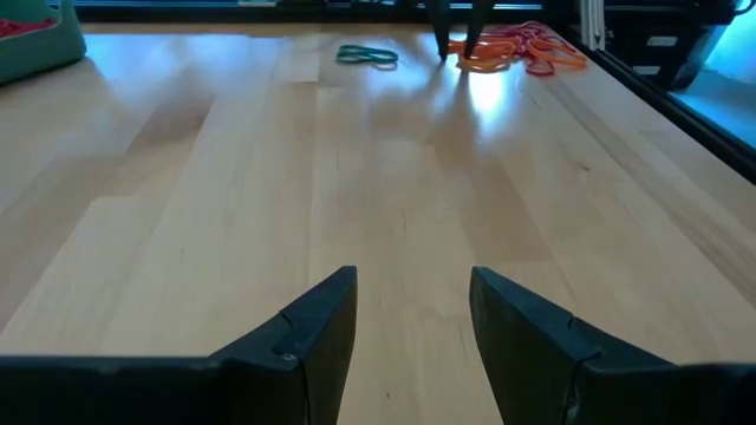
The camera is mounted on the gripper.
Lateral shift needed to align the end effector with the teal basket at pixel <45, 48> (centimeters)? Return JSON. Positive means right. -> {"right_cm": -33.0}
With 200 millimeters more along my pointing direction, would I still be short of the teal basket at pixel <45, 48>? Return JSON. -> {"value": true}
